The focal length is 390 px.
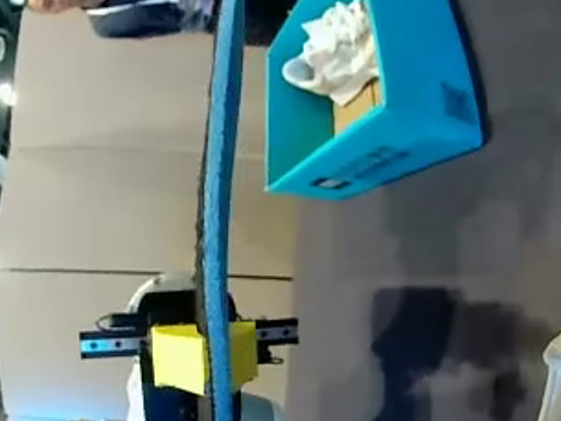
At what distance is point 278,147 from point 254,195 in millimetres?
1248

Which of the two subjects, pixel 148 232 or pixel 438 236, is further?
pixel 148 232

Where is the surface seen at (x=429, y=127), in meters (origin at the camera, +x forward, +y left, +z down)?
(0.380, -0.155, -0.092)

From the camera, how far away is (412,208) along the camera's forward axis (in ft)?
1.69

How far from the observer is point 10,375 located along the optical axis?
1452 mm

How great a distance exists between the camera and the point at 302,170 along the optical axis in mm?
550

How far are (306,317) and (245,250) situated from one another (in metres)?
1.10

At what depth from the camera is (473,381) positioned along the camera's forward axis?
1.181 feet

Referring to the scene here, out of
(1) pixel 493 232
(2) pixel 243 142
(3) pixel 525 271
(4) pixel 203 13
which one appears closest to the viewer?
(3) pixel 525 271

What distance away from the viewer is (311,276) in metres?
0.81

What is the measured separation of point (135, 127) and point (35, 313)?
1037 mm

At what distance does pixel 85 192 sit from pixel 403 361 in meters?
1.68

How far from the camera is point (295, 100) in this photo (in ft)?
2.42

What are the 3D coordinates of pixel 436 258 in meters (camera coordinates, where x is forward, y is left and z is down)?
(0.459, -0.198, 0.051)

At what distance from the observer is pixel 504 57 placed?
1.188ft

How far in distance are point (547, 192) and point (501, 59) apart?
0.528ft

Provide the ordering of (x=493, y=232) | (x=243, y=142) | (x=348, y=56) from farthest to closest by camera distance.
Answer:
(x=243, y=142) > (x=348, y=56) > (x=493, y=232)

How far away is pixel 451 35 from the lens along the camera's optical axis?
0.42m

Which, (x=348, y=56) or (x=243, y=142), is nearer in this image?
(x=348, y=56)

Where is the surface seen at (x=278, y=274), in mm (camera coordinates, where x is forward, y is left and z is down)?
(1919, 8, 320)

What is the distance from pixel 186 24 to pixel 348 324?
1.26 meters

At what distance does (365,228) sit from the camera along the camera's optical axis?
63.3cm

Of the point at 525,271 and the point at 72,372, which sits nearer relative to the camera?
the point at 525,271
